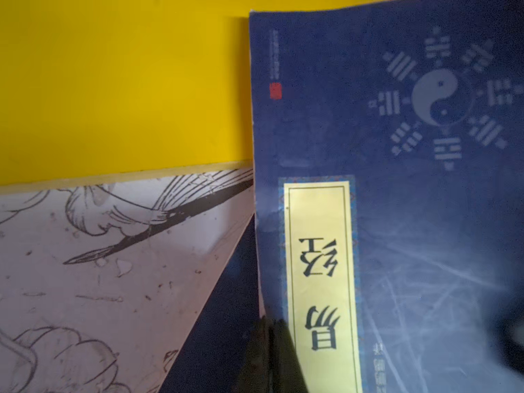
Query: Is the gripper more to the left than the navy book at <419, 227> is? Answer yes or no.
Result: Yes
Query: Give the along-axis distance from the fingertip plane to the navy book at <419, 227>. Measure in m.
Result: About 0.02 meters
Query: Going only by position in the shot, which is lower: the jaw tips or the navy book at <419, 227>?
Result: The jaw tips
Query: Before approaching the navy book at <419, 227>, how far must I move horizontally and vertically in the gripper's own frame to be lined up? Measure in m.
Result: Right: 0.06 meters, up: 0.03 meters
